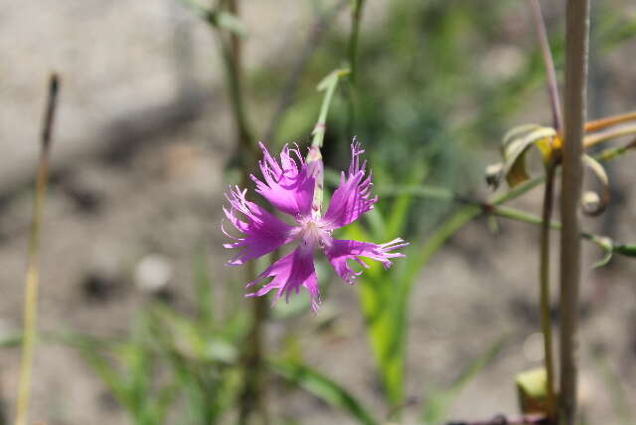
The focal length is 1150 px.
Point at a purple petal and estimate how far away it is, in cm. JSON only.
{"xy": [351, 193], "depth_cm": 20.9}
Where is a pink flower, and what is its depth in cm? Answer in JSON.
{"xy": [307, 223], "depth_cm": 21.4}
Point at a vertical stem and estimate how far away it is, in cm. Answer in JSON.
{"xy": [546, 286], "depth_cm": 24.6}
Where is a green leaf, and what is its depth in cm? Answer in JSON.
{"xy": [533, 390], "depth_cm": 26.2}
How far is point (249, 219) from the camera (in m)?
0.21
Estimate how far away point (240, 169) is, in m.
0.31
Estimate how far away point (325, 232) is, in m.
0.21
